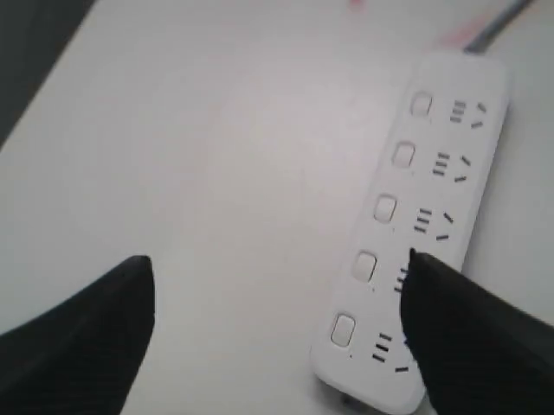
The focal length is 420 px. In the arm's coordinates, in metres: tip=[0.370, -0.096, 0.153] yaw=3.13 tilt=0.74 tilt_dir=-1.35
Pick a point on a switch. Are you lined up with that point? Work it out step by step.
Switch: pixel (343, 330)
Spot straight below the gripper: (329, 328)
Error right in the image ≈ 0.008 m
Error up in the image ≈ -0.002 m
Image right, in the arm's axes = (cos(yaw), sin(yaw)) = (cos(3.13), sin(3.13)) = (-1.000, 0.012)
Image up, in the arm's axes = (-sin(yaw), cos(yaw)) = (-0.012, -1.000)
Move = error right × image right + error up × image up = 0.008 × (-1.000, 0.012) + (-0.002) × (-0.012, -1.000) = (-0.008, 0.002) m
Goal = tip + move = (0.370, -0.096) + (-0.008, 0.002) = (0.362, -0.094) m
Length of the move = √((-0.008)² + 0.002²) = 0.008 m
Lined up (within 0.02 m)? 0.008 < 0.02, so yes
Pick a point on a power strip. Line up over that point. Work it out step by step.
Power strip: pixel (424, 198)
Spot straight below the gripper: (329, 328)
Error right in the image ≈ 0.065 m
Error up in the image ≈ 0.081 m
Image right, in the arm's axes = (cos(yaw), sin(yaw)) = (cos(3.13), sin(3.13)) = (-1.000, 0.012)
Image up, in the arm's axes = (-sin(yaw), cos(yaw)) = (-0.012, -1.000)
Move = error right × image right + error up × image up = 0.065 × (-1.000, 0.012) + 0.081 × (-0.012, -1.000) = (-0.066, -0.080) m
Goal = tip + move = (0.370, -0.096) + (-0.066, -0.080) = (0.304, -0.176) m
Length of the move = √((-0.066)² + (-0.080)²) = 0.104 m
Already lined up (within 0.02 m)? 0.104 ≥ 0.02, so no
